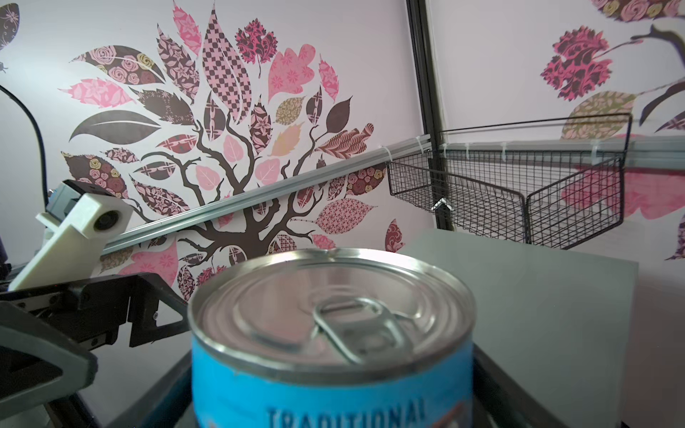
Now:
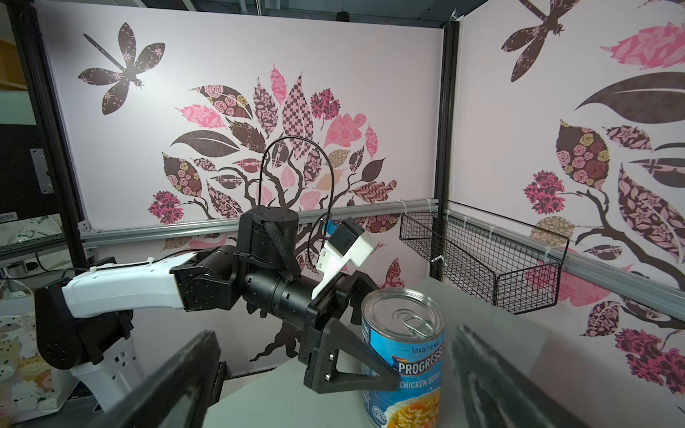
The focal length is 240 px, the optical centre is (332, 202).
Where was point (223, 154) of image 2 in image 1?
[141, 138]
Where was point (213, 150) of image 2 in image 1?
[126, 135]
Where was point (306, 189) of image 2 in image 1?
[260, 159]
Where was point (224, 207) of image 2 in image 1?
[162, 203]
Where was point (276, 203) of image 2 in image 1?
[227, 185]
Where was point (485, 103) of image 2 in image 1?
out of view
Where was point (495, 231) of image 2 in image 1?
[509, 147]
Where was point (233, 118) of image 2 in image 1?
[139, 86]
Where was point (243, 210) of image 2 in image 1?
[187, 202]
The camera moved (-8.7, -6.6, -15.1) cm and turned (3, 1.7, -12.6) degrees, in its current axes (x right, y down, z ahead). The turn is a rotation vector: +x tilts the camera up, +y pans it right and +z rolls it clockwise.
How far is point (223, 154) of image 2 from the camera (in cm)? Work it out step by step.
Match in image 1: (141, 138)
Lens distortion: small
With the camera's turn undone = (141, 138) rotated by (-3, -1.7, 12.6) degrees = (150, 109)
Disparity in x = 150 - 223 = -73 px
Pixels from centre = 150 - 332 = -182 px
Depth = (focal length * move right - pixels from centre * move ahead) / disparity = (240 * (-8.7) - (-182) * (-15.1)) / (-73) = (-2088 - 2748.2) / (-73) = -4836.2 / (-73) = 66.2 cm
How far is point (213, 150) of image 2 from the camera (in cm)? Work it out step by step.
Match in image 1: (126, 135)
Lens distortion: small
With the camera's turn undone = (126, 135) rotated by (-3, -1.7, 12.6) degrees = (136, 103)
Disparity in x = 136 - 213 = -77 px
Pixels from centre = 136 - 332 = -196 px
Depth = (focal length * move right - pixels from centre * move ahead) / disparity = (240 * (-8.7) - (-196) * (-15.1)) / (-77) = (-2088 - 2959.6) / (-77) = -5047.6 / (-77) = 65.6 cm
